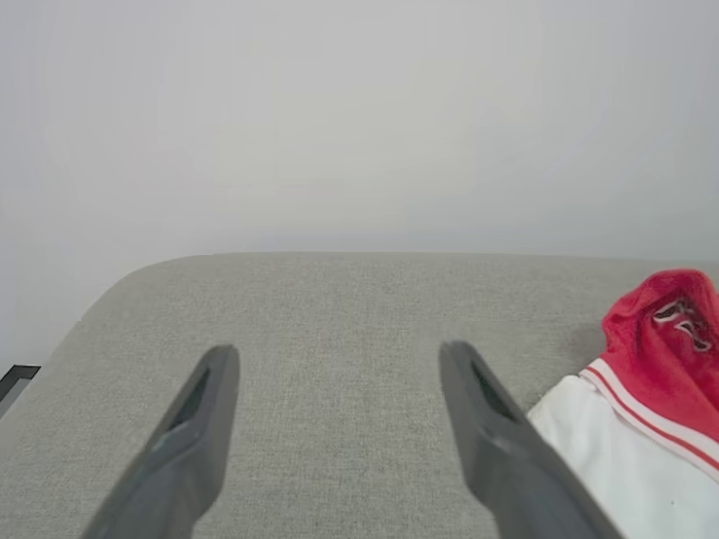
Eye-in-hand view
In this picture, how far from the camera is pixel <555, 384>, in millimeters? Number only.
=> 322
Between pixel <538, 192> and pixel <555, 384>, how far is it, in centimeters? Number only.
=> 33.8
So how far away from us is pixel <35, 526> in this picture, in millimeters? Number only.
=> 264
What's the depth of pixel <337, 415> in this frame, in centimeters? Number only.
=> 31.1
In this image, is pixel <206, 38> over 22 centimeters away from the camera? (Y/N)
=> Y
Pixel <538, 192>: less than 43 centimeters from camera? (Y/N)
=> N
